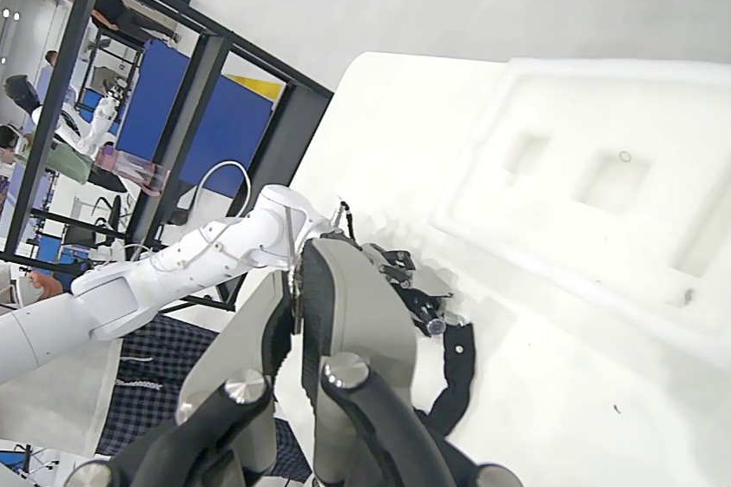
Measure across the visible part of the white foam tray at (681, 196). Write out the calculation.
Actual size ≈ 20.3 cm
Edges: (593, 301), (711, 64)
Size in the image = √((711 − 593)² + (301 − 64)²) = 265 px
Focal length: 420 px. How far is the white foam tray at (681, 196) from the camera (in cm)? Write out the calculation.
Depth = focal length × actual size / size in the image = 420 × 20.3 / 265 = 32.2 cm
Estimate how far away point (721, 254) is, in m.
0.27
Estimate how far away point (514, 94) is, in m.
0.44
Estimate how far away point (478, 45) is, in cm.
134.4
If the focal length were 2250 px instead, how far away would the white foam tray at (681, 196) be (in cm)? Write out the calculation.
Depth = focal length × actual size / size in the image = 2250 × 20.3 / 265 = 172.4 cm
